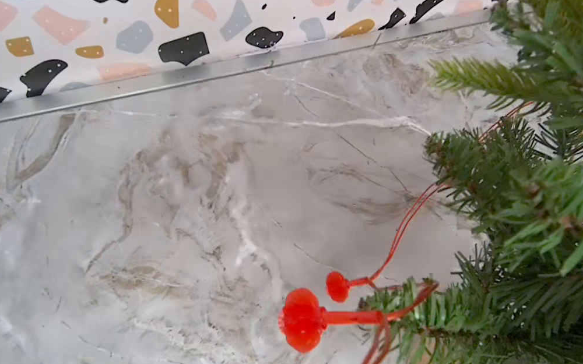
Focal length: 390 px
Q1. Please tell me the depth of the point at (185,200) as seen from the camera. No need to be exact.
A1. Roughly 37 centimeters from the viewpoint.

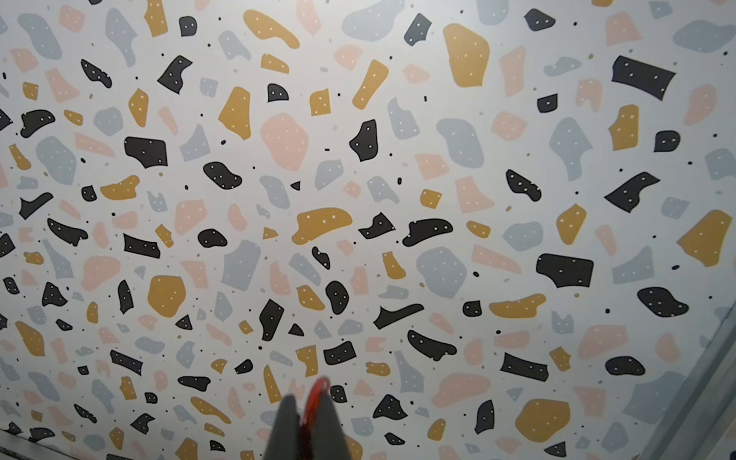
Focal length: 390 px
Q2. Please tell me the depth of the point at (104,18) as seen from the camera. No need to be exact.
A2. Roughly 39 centimeters from the viewpoint.

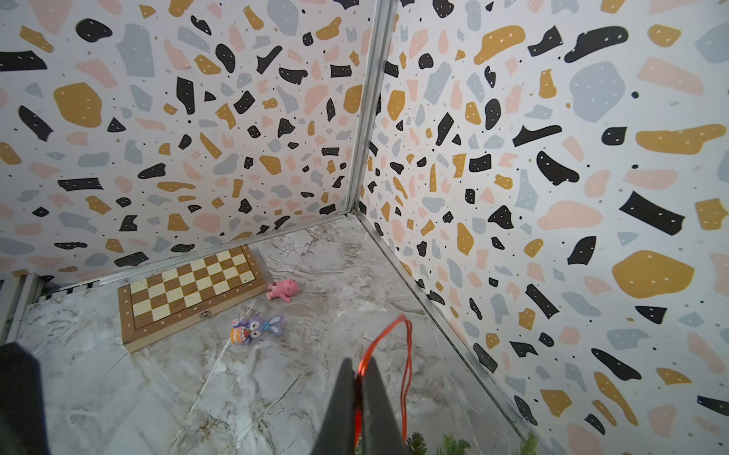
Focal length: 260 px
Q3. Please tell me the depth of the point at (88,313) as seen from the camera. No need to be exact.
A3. Roughly 47 centimeters from the viewpoint.

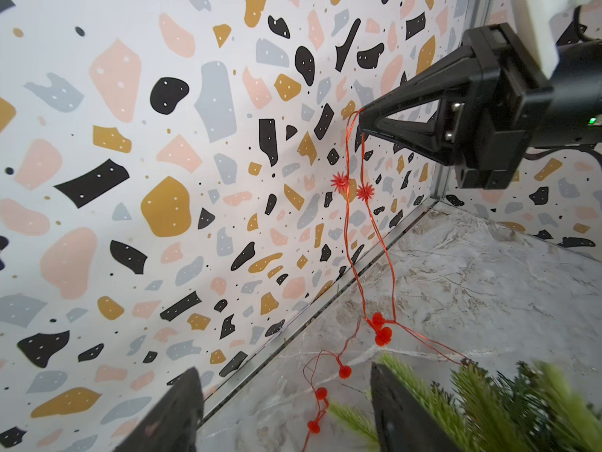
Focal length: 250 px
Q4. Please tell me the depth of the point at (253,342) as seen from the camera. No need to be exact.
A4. Roughly 47 centimeters from the viewpoint.

